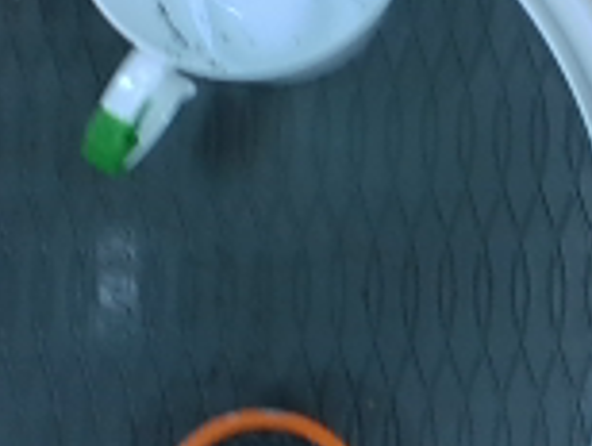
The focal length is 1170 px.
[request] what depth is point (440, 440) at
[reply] Depth: 31.9 centimeters.
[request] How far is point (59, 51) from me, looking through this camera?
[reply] Maybe 32.5 centimeters.
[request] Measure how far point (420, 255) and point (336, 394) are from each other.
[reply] That's roughly 4.4 centimeters.
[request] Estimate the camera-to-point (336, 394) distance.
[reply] It's about 32.1 centimeters away.
